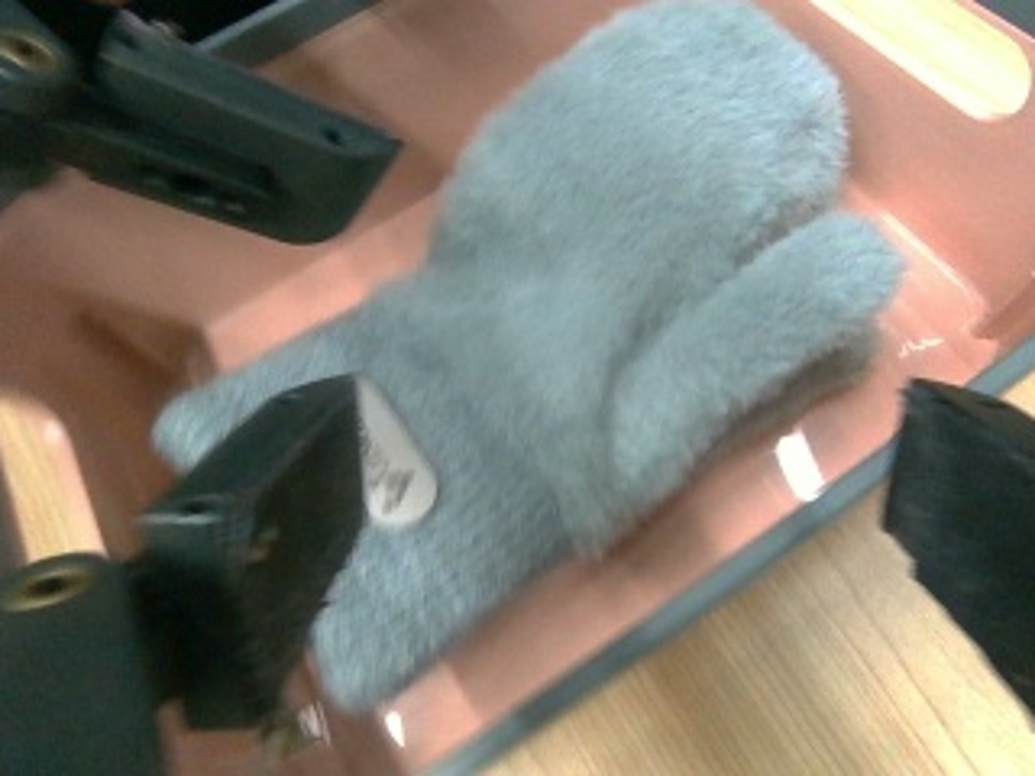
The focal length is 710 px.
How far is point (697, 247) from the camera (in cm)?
17.7
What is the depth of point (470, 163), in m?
0.187
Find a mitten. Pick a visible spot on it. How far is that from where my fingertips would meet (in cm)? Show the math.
Where the fingertips would meet: at (610, 428), depth ≈ 11.2 cm
Mitten: at (632, 305), depth ≈ 17.6 cm
Forward = object depth − fingertip depth = 17.6 − 11.2 = 6.4 cm
Right of the fingertips ≈ 1.0 cm
Down from the fingertips ≈ -2.7 cm
Total distance = √(forward² + right² + down²) = √(6.4² + 1.0² + (-2.7)²) = 7.0 cm
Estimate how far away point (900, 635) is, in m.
0.190
